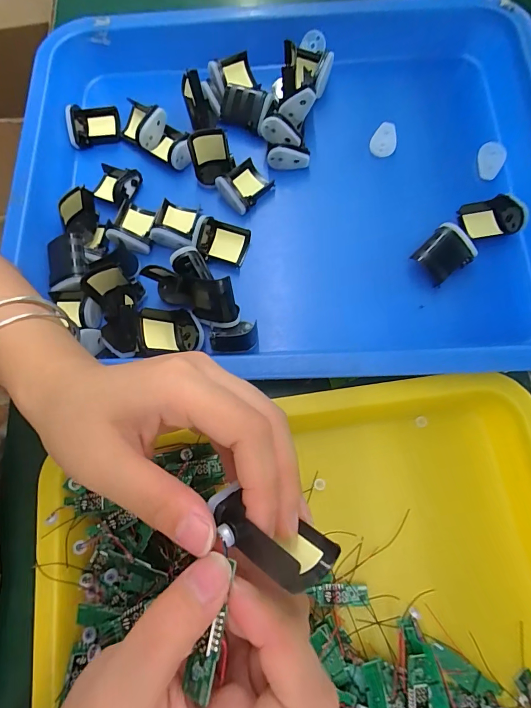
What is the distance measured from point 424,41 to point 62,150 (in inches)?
13.62

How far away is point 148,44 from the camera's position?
1.136ft

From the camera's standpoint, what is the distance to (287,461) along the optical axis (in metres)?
0.145

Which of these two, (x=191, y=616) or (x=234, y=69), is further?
(x=234, y=69)

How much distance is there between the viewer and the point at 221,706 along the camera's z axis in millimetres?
121

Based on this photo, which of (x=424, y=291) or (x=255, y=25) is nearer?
(x=424, y=291)

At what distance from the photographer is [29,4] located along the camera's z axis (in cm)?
83.7

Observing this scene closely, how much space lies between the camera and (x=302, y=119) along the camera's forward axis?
328mm

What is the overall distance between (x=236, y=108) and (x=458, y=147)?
7.92 inches

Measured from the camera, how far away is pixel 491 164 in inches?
12.59

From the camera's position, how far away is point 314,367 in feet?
0.812

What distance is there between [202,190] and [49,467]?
250mm

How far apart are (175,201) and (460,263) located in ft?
0.791

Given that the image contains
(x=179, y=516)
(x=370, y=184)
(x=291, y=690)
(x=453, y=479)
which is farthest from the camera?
(x=370, y=184)

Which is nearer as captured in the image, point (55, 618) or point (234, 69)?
point (55, 618)

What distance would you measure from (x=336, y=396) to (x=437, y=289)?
12.6 centimetres

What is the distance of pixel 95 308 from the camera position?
0.955 feet

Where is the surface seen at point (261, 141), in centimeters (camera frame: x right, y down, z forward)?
(-0.4, -19.6, 34.4)

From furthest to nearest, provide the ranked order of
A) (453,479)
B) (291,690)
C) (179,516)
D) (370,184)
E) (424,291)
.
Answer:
(370,184), (424,291), (453,479), (179,516), (291,690)

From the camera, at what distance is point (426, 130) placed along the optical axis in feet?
1.098

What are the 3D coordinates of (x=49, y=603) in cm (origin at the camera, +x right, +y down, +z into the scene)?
(-13.3, 15.4, 22.9)

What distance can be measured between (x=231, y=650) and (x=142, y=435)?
0.090 m

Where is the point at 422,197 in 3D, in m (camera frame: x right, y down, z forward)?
(0.136, -0.136, 0.321)
